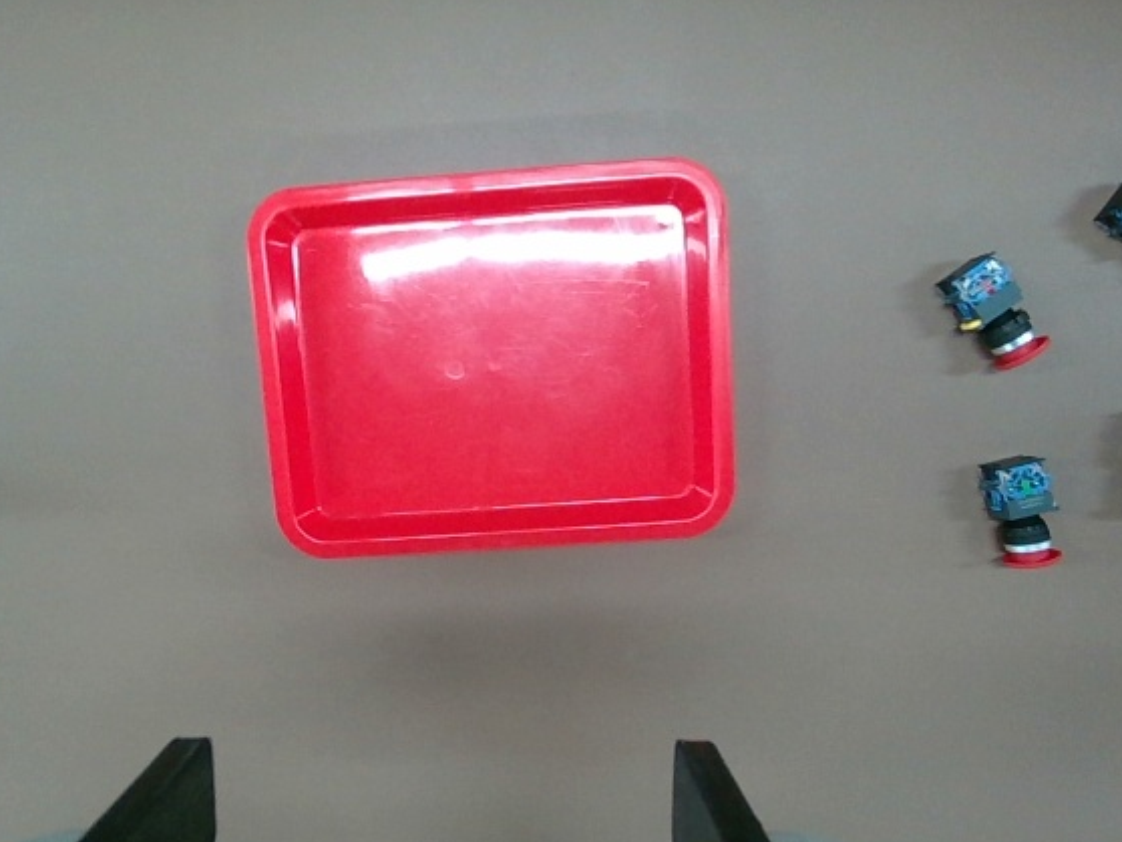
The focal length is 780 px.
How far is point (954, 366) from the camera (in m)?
0.58
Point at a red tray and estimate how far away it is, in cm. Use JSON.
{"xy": [495, 348], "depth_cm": 59.1}
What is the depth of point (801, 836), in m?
0.64
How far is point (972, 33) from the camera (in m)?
0.54
